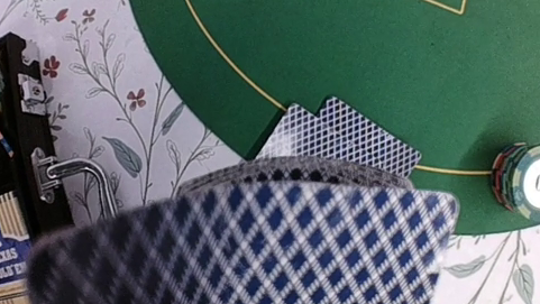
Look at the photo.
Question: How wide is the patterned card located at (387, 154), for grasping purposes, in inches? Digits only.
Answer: 0.7

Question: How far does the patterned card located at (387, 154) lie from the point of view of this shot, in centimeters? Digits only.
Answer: 20.3

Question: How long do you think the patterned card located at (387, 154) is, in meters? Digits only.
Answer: 0.059

